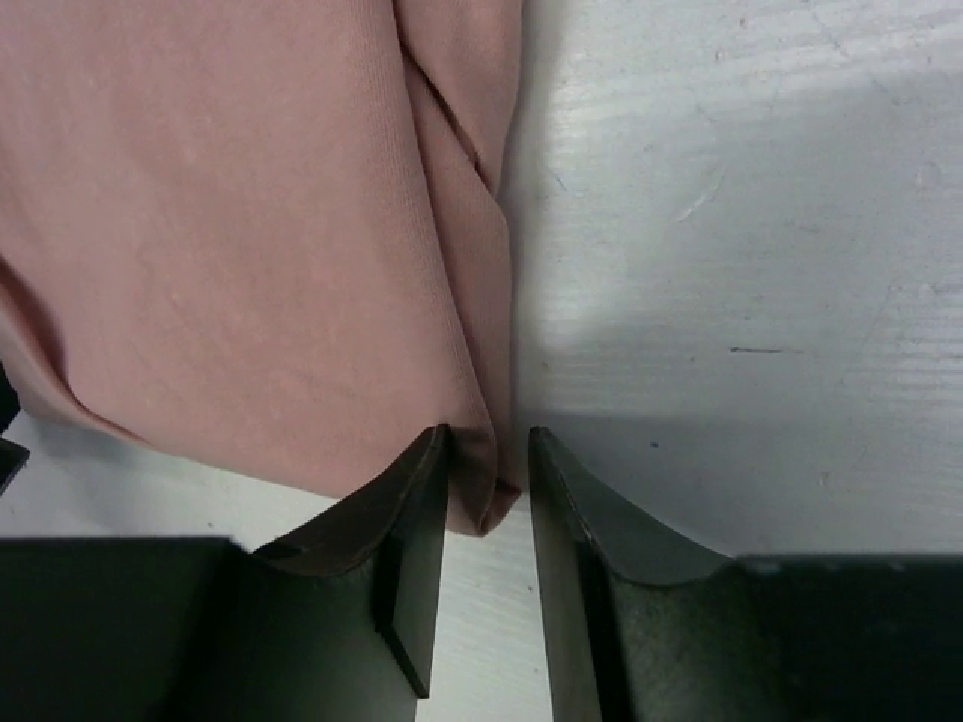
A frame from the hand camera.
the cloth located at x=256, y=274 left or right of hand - Left
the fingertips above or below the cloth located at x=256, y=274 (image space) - Below
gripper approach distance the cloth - 4.3 cm
